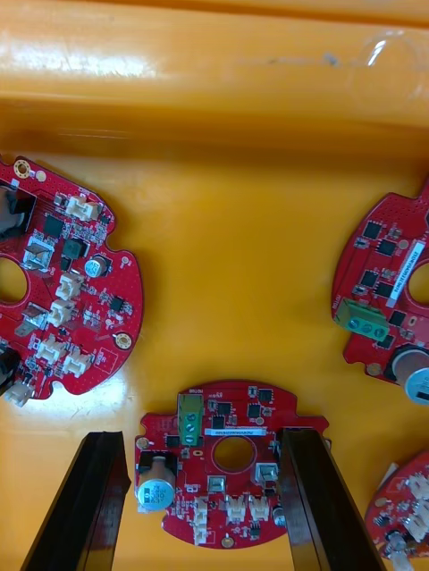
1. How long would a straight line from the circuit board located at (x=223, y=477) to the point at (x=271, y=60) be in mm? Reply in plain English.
Estimated: 169 millimetres.
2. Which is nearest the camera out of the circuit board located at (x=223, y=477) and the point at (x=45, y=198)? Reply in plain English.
Closer: the point at (x=45, y=198)
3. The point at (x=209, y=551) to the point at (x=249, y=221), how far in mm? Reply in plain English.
Somewhere around 191 millimetres.
